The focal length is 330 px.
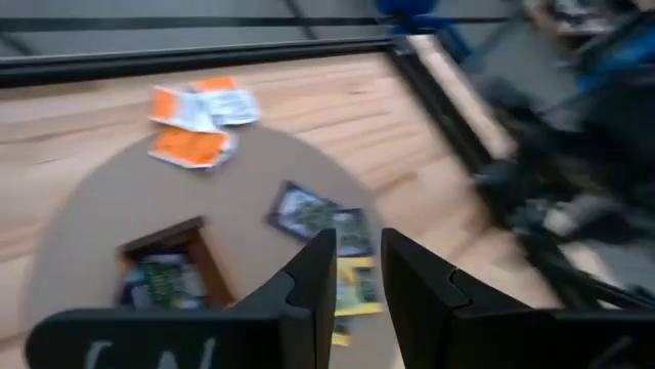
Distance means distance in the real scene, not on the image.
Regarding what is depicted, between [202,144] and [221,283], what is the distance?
17.6 centimetres

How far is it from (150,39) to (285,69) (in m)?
1.292

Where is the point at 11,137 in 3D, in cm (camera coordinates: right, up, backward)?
(-30.8, 4.8, -31.7)

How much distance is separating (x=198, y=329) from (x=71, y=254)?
1.123 ft

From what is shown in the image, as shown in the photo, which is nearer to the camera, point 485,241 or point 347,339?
point 347,339

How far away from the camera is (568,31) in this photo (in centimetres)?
148.8

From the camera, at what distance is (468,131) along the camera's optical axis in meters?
0.635

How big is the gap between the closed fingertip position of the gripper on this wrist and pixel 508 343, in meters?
0.068

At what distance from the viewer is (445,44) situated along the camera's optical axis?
2227 millimetres

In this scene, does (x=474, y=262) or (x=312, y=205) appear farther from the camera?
(x=474, y=262)

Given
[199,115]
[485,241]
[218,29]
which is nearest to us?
[199,115]

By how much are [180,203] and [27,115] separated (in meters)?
0.173

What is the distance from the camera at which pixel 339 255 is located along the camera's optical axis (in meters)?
0.402

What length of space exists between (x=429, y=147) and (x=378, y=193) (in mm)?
167

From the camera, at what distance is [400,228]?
473mm

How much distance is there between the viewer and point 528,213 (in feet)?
1.846

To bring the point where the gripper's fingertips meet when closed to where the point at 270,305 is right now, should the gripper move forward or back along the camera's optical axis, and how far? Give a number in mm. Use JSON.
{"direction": "back", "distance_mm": 50}

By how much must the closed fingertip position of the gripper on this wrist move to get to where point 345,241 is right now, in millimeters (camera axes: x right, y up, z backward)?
(9, -48, -306)

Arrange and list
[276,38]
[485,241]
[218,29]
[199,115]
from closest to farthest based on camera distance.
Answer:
1. [199,115]
2. [485,241]
3. [218,29]
4. [276,38]

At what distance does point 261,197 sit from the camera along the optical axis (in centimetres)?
40.0

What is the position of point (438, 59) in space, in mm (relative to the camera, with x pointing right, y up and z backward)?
(243, 286, -740)

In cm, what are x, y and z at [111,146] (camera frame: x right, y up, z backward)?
(-23.6, 4.5, -35.3)

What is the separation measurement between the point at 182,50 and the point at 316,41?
22.4 cm

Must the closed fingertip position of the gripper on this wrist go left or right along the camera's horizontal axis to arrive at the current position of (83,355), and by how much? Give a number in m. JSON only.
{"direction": "left", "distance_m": 0.037}

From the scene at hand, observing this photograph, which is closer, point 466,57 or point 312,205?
point 312,205

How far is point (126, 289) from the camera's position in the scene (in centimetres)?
24.4

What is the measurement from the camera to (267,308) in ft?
0.194
